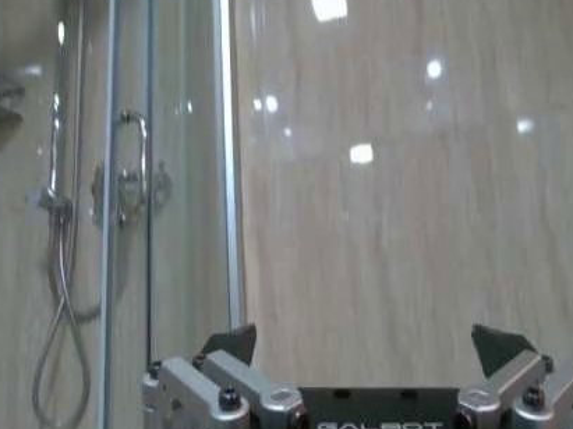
Pixel (x=497, y=41) sits 105 centimetres from the camera.
Pixel (x=318, y=316) and pixel (x=96, y=151) are 68 centimetres apart.
The distance between the camera and pixel (x=343, y=151) comes out to 111 centimetres.
The distance from the camera to pixel (x=318, y=316) is 106 centimetres.
